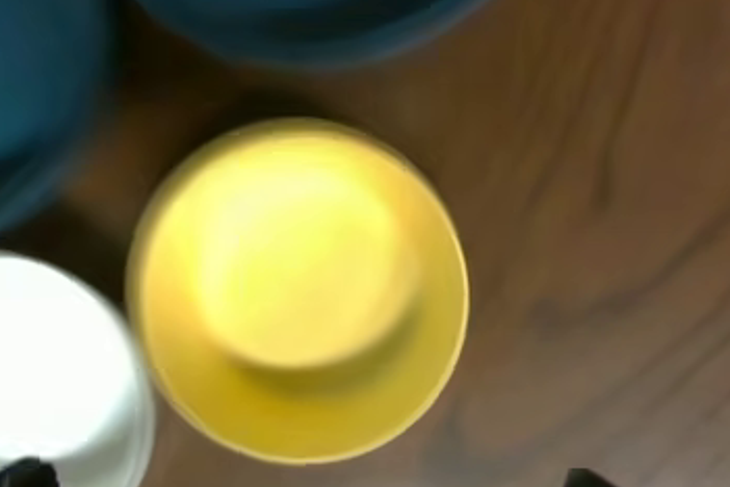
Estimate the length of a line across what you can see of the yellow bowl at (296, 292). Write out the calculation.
Actual size: about 12.5 cm
Edges: (145, 352), (456, 230)
Size in pixels = sqrt((456 - 145)^2 + (352 - 230)^2) = 334 px
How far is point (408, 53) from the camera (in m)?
0.282
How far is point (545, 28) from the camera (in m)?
0.275
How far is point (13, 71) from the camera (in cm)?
30.1
